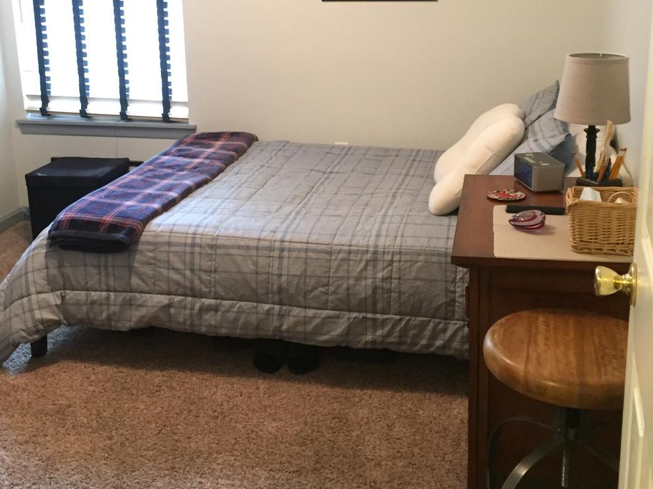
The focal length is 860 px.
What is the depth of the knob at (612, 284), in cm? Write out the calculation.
Endpoints: (594, 284), (636, 284)
Physical span ≈ 6.8 cm
Span in the image = 636 − 594 = 42 px
Distance from the camera = focal length × physical span / span in the image = 860 × 6.8 / 42 = 139.2 cm
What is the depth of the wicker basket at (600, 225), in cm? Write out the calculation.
Endpoints: (565, 209), (636, 209)
Physical span ≈ 15.9 cm
Span in the image = 636 − 565 = 71 px
Distance from the camera = focal length × physical span / span in the image = 860 × 15.9 / 71 = 192.6 cm
